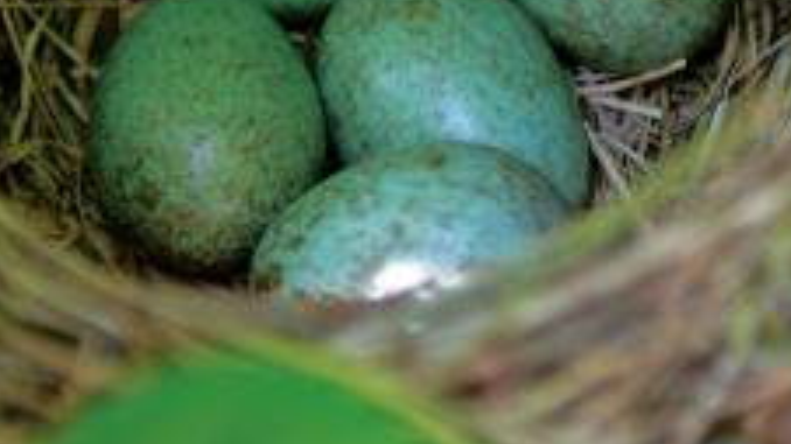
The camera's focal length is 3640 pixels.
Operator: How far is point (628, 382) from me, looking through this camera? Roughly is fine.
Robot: 26 cm
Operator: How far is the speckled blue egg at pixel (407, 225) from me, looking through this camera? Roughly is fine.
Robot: 33 cm
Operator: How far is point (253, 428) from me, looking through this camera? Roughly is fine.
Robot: 21 cm
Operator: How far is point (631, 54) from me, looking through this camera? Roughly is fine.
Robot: 37 cm
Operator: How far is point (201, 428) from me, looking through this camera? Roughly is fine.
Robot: 21 cm
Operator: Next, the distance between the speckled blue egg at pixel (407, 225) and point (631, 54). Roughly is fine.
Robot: 5 cm
